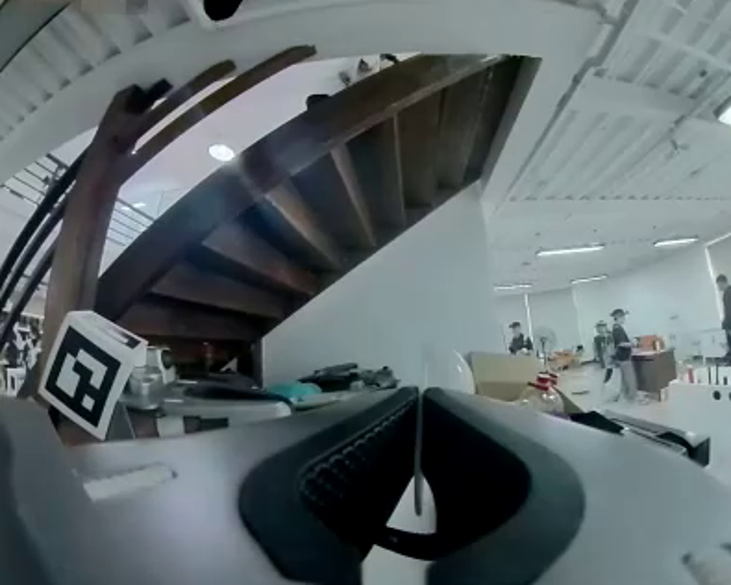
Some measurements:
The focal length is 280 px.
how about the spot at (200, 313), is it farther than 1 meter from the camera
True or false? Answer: true
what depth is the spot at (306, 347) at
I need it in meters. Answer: 2.071
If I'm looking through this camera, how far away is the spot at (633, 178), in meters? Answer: 1.854
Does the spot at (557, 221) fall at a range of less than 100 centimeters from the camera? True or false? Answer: false
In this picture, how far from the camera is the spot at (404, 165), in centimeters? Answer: 147.8
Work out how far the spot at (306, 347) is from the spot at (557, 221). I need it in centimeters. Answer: 319.5
